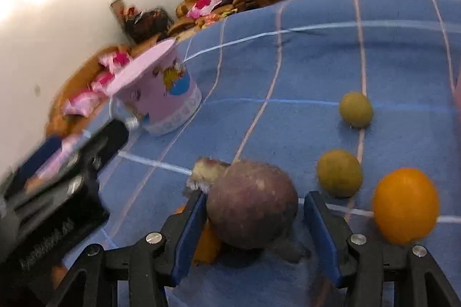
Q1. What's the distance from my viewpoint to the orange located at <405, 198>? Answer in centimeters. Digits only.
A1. 8.0

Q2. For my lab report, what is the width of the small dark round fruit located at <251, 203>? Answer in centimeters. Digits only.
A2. 4.2

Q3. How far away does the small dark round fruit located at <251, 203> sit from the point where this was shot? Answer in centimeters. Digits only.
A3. 8.9

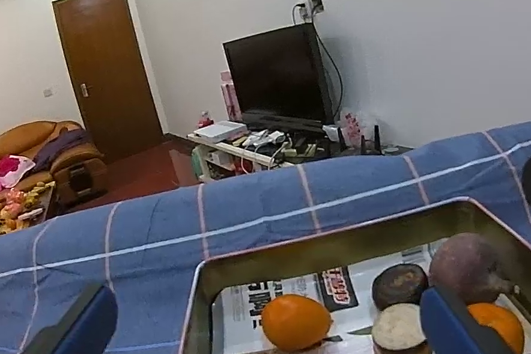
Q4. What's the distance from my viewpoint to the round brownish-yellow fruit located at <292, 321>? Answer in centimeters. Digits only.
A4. 20.1

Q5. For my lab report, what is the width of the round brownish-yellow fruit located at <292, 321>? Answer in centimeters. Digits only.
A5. 4.1

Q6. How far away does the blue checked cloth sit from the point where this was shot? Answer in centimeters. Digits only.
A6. 29.8

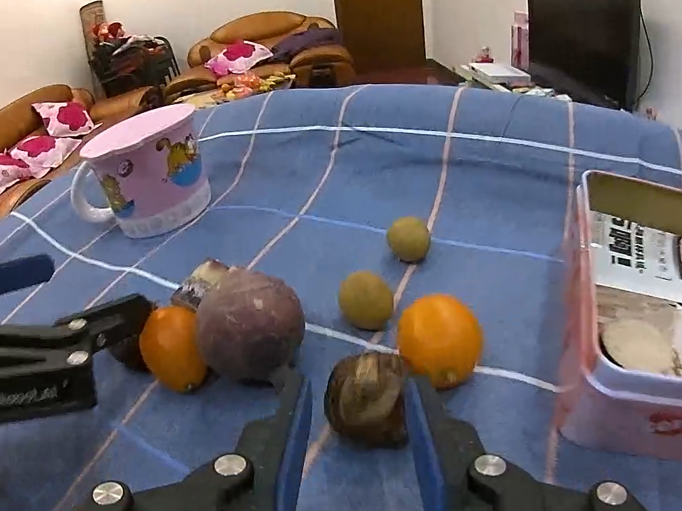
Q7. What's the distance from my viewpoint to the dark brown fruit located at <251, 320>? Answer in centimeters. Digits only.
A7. 14.9

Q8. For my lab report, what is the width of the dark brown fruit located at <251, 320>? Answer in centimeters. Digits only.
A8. 4.4

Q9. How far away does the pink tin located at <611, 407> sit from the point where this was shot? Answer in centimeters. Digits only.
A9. 11.6

